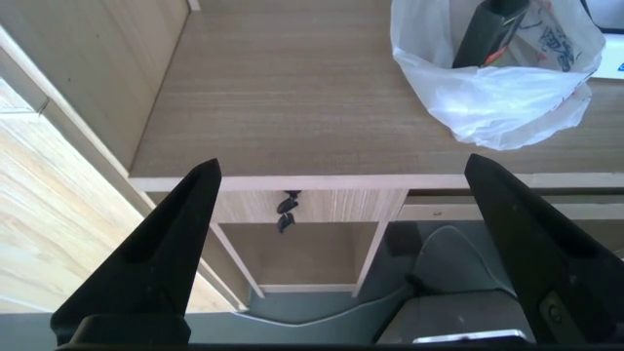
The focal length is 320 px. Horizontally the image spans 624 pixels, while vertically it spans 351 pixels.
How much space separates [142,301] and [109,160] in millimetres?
279

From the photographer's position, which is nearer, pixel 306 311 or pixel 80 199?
pixel 80 199

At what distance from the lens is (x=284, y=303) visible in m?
0.882

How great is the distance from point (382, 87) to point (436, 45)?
0.082 metres

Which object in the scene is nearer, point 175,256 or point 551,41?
point 175,256

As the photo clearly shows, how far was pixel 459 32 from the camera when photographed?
43.7 centimetres

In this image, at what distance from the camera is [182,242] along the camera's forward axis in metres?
0.095

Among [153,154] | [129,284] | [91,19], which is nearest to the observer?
[129,284]

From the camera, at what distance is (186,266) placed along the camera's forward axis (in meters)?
0.097

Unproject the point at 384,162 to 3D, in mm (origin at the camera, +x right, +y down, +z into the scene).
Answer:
(77, -22, 330)

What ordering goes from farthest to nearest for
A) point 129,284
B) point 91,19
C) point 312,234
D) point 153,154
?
point 312,234, point 153,154, point 91,19, point 129,284

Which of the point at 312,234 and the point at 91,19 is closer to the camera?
the point at 91,19

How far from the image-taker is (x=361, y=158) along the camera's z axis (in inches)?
13.10

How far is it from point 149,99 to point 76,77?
0.112 m

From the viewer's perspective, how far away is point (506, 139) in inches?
12.40

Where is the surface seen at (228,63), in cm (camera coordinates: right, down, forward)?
(-10.4, -15.5, 41.8)

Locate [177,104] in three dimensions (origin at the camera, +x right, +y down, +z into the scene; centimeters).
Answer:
(-15.3, -9.2, 37.8)

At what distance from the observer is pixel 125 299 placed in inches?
2.86

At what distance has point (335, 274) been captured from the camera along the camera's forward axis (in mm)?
818

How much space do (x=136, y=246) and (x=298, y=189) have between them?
9.97 inches

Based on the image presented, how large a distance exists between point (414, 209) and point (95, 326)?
39.7 cm

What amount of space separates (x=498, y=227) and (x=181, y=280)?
99 millimetres

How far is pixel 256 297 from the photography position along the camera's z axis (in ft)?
2.920
